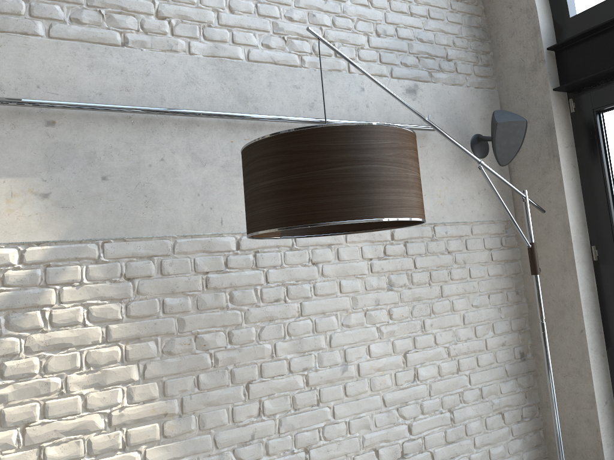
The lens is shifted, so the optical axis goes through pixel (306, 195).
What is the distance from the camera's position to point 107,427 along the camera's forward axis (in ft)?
6.32

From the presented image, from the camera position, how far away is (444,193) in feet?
9.37

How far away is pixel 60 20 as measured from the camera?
2.07 m

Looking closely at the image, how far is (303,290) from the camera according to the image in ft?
7.79

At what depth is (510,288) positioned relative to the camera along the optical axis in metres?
2.99

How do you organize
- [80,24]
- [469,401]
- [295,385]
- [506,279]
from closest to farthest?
1. [80,24]
2. [295,385]
3. [469,401]
4. [506,279]

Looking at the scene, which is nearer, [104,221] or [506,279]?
[104,221]

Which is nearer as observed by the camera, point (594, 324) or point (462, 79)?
point (594, 324)

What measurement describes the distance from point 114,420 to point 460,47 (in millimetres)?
2598

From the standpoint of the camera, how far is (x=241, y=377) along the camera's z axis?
2181 millimetres

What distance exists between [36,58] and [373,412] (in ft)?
6.80

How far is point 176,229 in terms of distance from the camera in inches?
84.8

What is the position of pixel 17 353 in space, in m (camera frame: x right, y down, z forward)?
(-1.00, 0.55, 1.83)

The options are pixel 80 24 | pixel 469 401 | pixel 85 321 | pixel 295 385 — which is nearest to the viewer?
pixel 85 321

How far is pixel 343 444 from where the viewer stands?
2.35 metres

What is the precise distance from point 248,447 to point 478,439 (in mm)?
1261

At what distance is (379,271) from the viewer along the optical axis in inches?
102

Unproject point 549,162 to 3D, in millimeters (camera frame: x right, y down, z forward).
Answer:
(1320, -179, 2888)

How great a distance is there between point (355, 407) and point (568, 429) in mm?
1260

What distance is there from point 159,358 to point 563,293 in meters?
2.08

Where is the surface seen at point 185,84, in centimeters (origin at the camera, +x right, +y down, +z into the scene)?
(-52, -47, 227)

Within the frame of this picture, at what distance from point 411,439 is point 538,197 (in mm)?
1462
